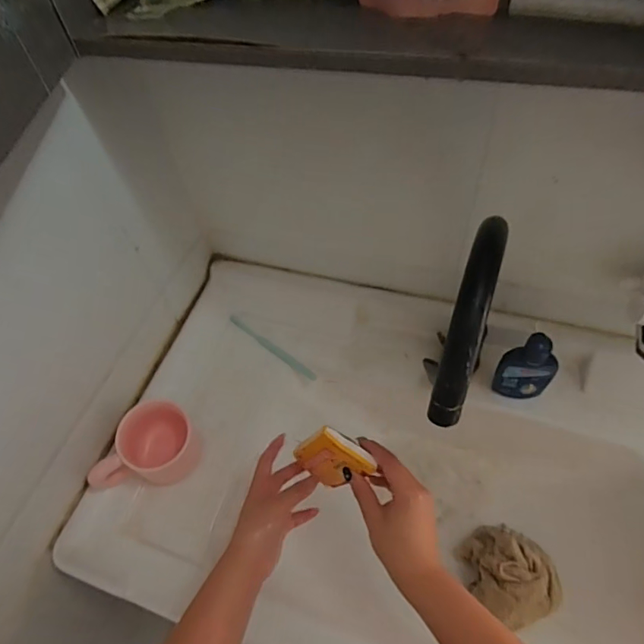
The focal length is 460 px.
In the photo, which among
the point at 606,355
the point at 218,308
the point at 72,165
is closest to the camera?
the point at 72,165

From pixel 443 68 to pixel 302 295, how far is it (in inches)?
17.52

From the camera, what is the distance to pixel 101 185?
0.490m

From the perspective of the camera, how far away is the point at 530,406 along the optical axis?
25.44 inches

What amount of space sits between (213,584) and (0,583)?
255 mm

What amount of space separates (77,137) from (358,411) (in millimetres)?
489

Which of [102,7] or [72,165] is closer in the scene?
[102,7]

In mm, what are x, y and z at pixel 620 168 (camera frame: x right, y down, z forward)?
(269, -139, 424)

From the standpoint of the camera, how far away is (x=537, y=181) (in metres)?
0.466

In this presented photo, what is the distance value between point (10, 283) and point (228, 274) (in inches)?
13.34

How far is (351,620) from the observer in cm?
53.1

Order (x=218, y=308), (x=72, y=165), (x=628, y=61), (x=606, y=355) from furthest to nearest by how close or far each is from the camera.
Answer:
(x=218, y=308) > (x=606, y=355) > (x=72, y=165) > (x=628, y=61)

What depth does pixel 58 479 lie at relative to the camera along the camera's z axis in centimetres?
51.7

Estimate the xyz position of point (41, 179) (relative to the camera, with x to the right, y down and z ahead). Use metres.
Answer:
(-0.263, -0.133, 0.423)

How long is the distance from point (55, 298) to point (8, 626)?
368 millimetres

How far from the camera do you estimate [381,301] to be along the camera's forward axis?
2.219 ft

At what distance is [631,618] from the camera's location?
495 millimetres

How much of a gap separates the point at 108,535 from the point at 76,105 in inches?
18.58

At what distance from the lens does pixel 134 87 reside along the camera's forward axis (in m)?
0.502

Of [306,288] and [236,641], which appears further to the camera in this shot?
[306,288]

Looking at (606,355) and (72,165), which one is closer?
(72,165)

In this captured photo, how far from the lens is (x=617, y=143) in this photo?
0.414 meters

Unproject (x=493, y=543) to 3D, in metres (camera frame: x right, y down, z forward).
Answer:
(0.206, 0.268, 0.565)
